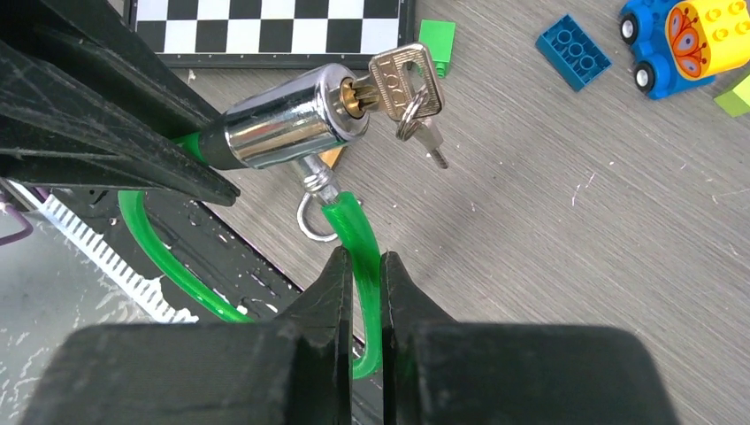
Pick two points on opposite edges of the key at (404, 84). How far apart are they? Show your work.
Actual size ≈ 2.1 cm
Opposite edges: (355, 99), (436, 75)
Size in the image = √((436 − 355)² + (99 − 75)²) = 84 px
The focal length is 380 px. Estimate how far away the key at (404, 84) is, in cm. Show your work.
Depth = focal length × actual size / size in the image = 380 × 2.1 / 84 = 9.5 cm
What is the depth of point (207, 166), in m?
0.14
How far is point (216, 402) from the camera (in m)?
0.03
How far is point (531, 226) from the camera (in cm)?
37.0
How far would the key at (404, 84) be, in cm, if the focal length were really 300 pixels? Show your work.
Depth = focal length × actual size / size in the image = 300 × 2.1 / 84 = 7.5 cm
